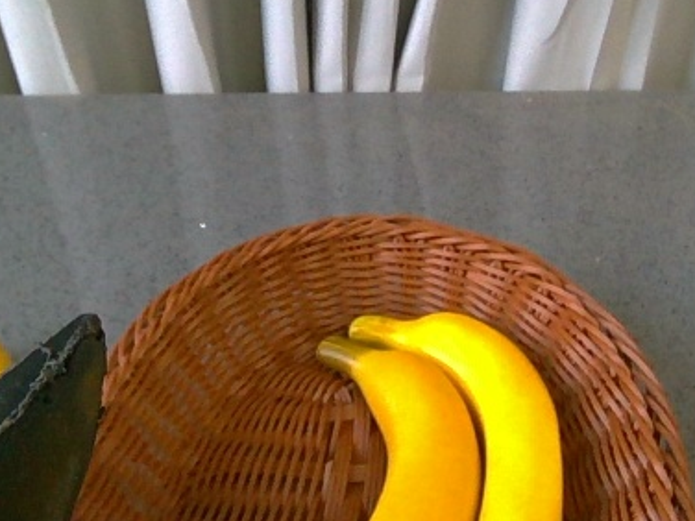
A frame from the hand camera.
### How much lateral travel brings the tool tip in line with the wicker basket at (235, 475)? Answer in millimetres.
left by 60

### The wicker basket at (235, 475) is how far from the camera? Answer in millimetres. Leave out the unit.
331

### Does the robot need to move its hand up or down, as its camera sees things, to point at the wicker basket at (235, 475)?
down

